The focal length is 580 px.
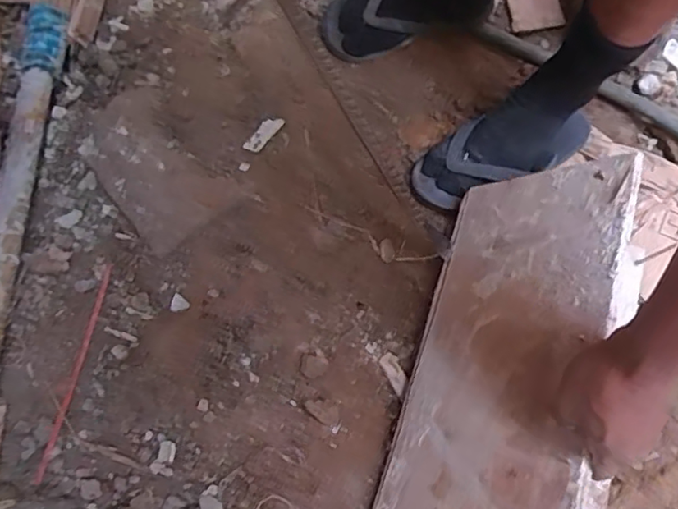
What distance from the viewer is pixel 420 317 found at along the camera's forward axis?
69.0cm

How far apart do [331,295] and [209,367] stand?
16.1 cm

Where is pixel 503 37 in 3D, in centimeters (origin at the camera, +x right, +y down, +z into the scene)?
(24.6, -32.5, 86.5)

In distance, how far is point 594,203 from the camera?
54.1 cm

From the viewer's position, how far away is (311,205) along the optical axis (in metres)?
0.719

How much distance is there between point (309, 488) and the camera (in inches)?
23.83

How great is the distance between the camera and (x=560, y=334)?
1.650 feet

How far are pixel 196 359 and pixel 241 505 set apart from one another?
0.520 ft

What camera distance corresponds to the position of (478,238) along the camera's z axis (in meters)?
0.648

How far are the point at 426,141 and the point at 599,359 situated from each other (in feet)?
1.520

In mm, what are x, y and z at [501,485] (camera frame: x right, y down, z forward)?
(134, 190, 476)

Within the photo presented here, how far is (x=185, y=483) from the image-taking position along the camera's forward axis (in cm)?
60.2

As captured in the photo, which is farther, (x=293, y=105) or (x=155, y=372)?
(x=293, y=105)

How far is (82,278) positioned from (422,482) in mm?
438

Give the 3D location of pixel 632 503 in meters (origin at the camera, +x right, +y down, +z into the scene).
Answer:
(0.313, 0.266, 0.617)

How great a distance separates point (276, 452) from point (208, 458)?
0.072 metres

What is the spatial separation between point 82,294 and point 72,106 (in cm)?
24.4

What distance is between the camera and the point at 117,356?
0.643 metres

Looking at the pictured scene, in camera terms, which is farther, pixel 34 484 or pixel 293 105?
pixel 293 105

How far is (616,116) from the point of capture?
33.65 inches

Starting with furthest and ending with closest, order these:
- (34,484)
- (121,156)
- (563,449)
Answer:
(121,156)
(34,484)
(563,449)

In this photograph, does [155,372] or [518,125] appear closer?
[155,372]

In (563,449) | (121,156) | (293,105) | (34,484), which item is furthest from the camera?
(293,105)
